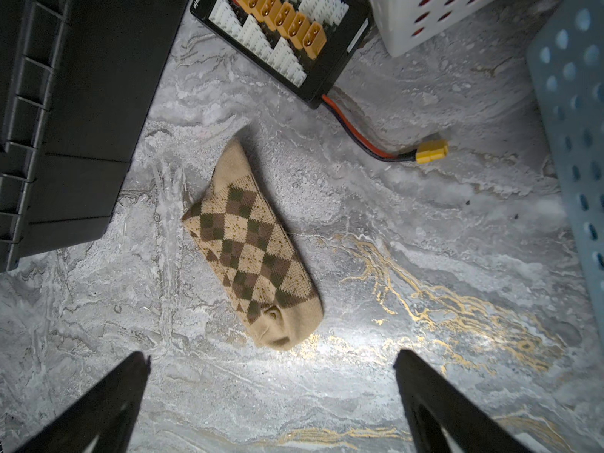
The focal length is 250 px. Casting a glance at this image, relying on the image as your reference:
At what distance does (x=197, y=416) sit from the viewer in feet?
0.908

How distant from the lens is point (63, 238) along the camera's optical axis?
0.246 metres

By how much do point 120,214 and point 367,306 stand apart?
29.3 cm

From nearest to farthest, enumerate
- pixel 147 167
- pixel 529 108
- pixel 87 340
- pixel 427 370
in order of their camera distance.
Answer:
pixel 427 370
pixel 529 108
pixel 147 167
pixel 87 340

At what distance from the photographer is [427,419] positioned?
8.8 cm

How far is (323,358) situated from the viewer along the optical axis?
0.741 feet

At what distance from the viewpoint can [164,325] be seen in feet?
0.920

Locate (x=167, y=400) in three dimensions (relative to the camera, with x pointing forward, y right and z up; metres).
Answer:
(0.290, -0.161, -0.194)

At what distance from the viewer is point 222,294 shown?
9.95 inches

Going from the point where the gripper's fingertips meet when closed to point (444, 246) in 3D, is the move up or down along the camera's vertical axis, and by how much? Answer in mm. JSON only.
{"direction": "up", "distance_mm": 36}

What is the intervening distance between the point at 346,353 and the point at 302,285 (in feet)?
0.213

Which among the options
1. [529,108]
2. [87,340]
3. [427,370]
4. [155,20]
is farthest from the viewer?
[87,340]

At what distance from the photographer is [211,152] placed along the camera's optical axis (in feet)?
0.793

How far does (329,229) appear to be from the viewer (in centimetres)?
21.4

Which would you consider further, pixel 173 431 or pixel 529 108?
pixel 173 431

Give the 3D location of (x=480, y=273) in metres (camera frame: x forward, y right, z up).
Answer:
(0.187, 0.120, -0.029)

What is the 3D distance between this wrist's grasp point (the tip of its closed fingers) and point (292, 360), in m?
0.154

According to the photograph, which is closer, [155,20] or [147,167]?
[155,20]

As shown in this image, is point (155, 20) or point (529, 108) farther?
point (155, 20)

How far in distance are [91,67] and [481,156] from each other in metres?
0.297

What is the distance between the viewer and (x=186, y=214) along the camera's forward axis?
0.753ft

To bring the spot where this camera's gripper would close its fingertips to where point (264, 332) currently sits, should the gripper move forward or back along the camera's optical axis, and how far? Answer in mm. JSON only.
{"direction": "forward", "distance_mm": 132}

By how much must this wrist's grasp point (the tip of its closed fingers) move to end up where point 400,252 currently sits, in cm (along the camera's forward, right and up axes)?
(10.5, 8.3, 3.1)

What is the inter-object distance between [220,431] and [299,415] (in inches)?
3.98

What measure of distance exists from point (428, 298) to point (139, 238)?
29.8cm

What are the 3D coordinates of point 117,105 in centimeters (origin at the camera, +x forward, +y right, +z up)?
(22.3, -17.6, 10.8)

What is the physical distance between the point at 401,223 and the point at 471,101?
0.280 feet
